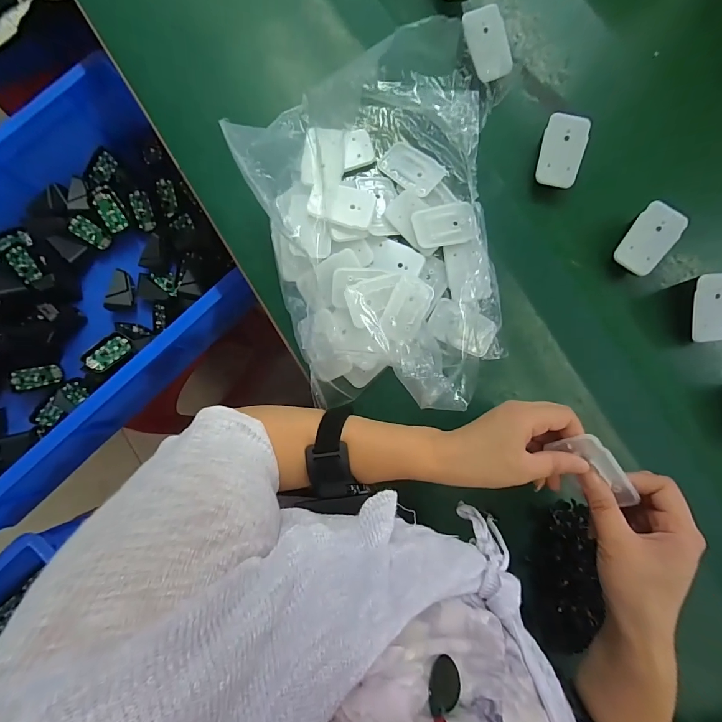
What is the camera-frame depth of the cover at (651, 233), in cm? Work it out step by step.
Opposite edges: (672, 208), (628, 271)
True size across the line of sight ≈ 8.1 cm
Size in the image = √((672 - 628)² + (271 - 208)²) = 77 px
Focal length ≈ 380 px
Depth = focal length × true size / size in the image = 380 × 8.1 / 77 = 40.0 cm
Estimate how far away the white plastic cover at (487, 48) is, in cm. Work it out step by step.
Opposite edges: (477, 8), (498, 79)
True size across the line of sight ≈ 8.1 cm
Size in the image = √((498 - 477)² + (79 - 8)²) = 74 px
Depth = focal length × true size / size in the image = 380 × 8.1 / 74 = 41.6 cm
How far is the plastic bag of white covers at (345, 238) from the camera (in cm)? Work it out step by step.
Opposite edges: (421, 19), (421, 408)
True size across the line of sight ≈ 40.0 cm
Size in the image = 408 - 19 = 389 px
Depth = focal length × true size / size in the image = 380 × 40.0 / 389 = 39.1 cm
